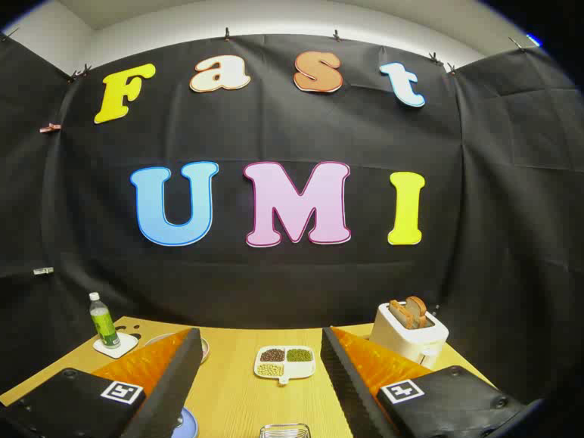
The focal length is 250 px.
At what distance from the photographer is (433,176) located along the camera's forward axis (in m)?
0.860

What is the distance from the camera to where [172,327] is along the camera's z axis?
2.402 ft

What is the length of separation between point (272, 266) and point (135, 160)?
27.03 inches

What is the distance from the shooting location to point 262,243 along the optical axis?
2.668 feet

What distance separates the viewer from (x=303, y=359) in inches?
21.65

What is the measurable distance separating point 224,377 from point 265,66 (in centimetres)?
120.3

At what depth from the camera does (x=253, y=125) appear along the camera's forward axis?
0.809 meters

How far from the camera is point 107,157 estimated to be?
0.768m

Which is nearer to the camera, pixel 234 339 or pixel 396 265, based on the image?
pixel 234 339

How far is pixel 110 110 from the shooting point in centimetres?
76.5

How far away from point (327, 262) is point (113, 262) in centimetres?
82.2

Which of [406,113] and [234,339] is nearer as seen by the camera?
[234,339]

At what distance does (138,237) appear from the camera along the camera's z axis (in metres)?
0.784

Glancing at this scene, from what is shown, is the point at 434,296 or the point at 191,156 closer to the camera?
the point at 191,156

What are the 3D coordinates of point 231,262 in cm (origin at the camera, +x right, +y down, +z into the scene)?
(-20.2, 16.7, 81.0)

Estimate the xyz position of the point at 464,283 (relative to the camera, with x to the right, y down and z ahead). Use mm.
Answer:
(729, 285, 815)

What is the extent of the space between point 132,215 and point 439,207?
1173 mm
